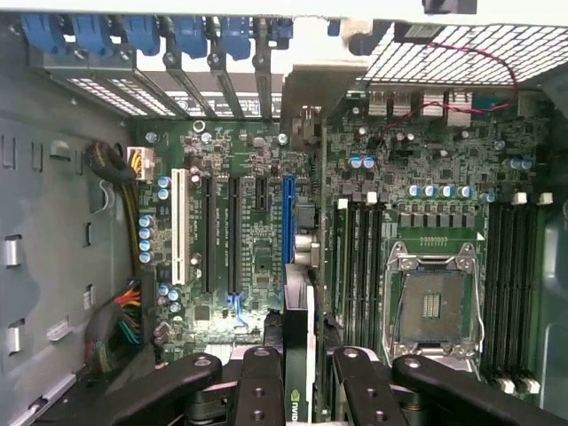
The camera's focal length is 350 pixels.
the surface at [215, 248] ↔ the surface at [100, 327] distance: 10 centimeters
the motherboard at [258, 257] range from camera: 27 centimeters
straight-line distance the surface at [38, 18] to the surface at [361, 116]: 20 centimeters
